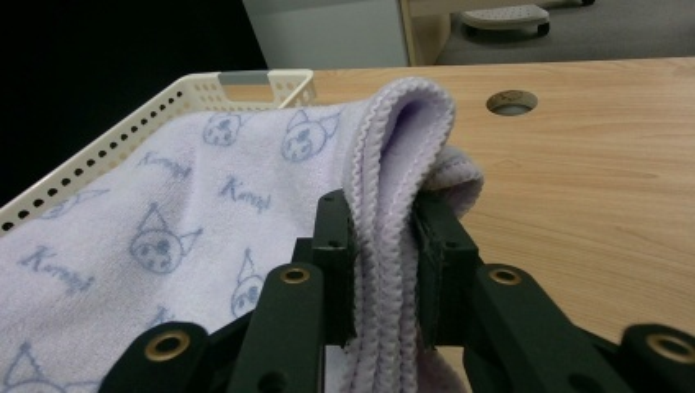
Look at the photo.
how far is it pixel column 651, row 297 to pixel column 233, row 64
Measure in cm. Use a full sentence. Between pixel column 651, row 297 and pixel column 233, row 64, the distance is 148.6 centimeters.
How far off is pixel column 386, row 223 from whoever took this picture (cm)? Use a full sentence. The camera's distance to pixel column 386, row 223 comes out to 8.6 centimeters.
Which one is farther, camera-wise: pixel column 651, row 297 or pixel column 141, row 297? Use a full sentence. For pixel column 651, row 297 versus pixel column 141, row 297, the deeper object is pixel column 651, row 297.
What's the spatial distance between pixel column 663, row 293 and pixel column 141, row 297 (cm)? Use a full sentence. The straight-line distance between pixel column 663, row 293 and pixel column 141, row 297 is 26.3 centimeters.
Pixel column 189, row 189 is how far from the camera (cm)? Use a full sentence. Relative to the camera, pixel column 189, row 189 sits at a depth of 13.6 centimeters.
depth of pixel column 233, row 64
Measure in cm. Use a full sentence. The estimated depth of pixel column 233, row 64 from the camera is 141.8 centimeters.
